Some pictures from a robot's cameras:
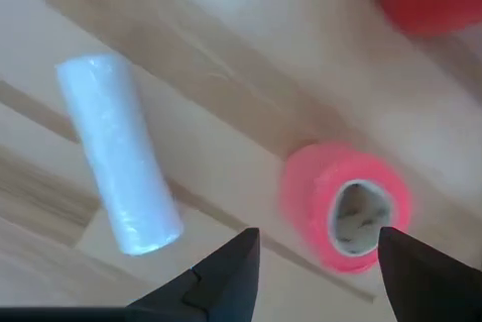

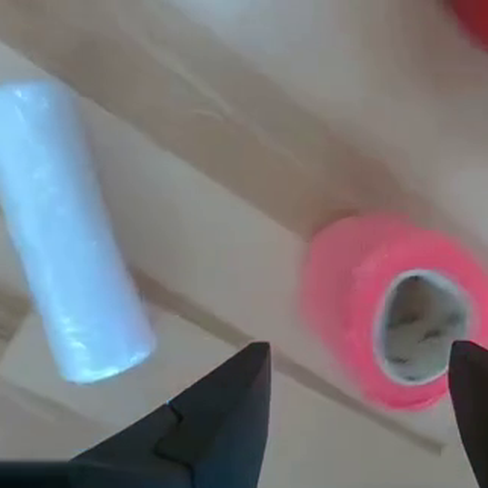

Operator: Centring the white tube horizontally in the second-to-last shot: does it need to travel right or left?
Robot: Right.
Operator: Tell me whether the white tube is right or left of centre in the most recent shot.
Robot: Left.
